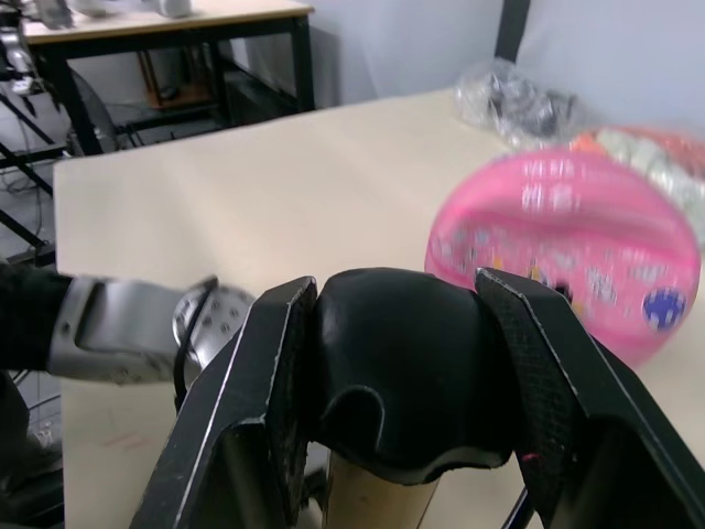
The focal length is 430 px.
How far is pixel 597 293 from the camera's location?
245mm

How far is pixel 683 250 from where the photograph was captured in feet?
0.77

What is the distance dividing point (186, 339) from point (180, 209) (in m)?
0.31

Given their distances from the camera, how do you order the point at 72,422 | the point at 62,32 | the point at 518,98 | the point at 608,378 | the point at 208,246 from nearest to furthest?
the point at 608,378, the point at 72,422, the point at 208,246, the point at 518,98, the point at 62,32

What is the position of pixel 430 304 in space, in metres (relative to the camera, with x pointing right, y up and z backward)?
(0.014, -0.008, -0.078)

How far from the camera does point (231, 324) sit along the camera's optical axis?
0.26 m

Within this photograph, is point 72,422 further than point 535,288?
Yes

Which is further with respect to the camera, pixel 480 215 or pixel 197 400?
pixel 480 215

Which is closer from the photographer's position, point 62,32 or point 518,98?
point 518,98

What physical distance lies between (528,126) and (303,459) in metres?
0.65

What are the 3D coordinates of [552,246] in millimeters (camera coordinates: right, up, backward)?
(124, 9, -265)

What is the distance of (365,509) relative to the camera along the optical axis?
8.4cm

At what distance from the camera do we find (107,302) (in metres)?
0.25

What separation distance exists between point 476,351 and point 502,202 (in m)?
0.21

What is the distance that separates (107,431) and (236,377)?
0.947ft

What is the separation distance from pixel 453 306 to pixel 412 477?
0.03 metres

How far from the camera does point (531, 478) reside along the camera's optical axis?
6.9 centimetres

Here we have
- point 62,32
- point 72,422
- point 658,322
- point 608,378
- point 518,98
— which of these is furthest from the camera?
point 62,32

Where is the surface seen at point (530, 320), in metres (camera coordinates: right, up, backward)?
(0.029, -0.009, -0.068)

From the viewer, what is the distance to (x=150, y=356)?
0.24 metres

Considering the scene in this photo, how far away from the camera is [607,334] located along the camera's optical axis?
0.24 meters

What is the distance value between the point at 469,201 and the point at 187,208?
1.182 ft

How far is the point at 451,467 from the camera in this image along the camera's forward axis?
0.07 metres
